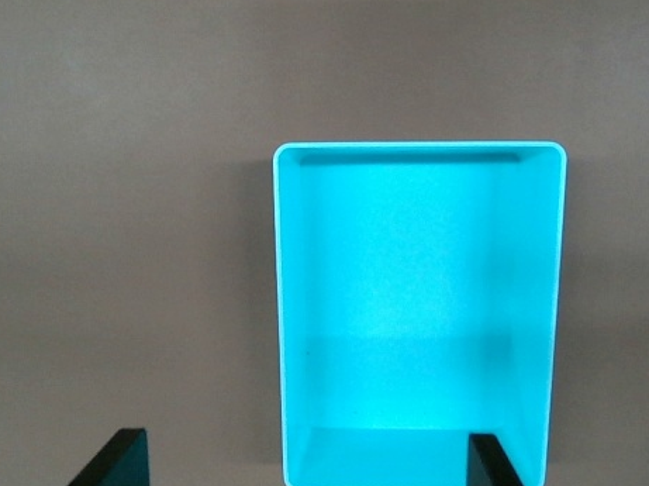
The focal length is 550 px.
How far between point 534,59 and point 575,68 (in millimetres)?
41

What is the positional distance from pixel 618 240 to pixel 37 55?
61.6cm

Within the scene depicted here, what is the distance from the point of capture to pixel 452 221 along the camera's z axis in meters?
0.547

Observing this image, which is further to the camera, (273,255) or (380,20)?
(273,255)

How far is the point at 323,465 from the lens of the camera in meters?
0.530

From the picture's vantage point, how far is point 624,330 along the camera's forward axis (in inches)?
21.83

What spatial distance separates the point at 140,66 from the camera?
0.550 m

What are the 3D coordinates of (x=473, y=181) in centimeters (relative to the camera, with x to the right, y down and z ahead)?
(14.9, -6.2, 53.9)

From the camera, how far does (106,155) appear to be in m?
0.568

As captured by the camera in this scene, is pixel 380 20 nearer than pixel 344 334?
Yes

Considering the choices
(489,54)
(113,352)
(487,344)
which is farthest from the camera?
(113,352)

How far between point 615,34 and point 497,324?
0.307 m

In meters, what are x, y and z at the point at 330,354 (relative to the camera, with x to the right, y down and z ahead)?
(0.006, 0.118, 0.579)

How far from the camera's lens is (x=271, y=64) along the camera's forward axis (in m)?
0.539

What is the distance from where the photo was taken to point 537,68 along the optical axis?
0.520 meters

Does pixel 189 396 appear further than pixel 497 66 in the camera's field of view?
Yes

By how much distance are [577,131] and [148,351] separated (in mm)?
502

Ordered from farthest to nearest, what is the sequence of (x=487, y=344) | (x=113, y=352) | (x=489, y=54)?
(x=113, y=352)
(x=487, y=344)
(x=489, y=54)

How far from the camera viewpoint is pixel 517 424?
1.803 feet

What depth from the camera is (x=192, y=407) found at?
1.993 ft

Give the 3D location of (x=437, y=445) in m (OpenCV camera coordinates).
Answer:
(0.117, 0.211, 0.559)

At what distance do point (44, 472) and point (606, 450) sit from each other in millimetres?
634

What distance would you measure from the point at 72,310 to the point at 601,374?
0.573 metres
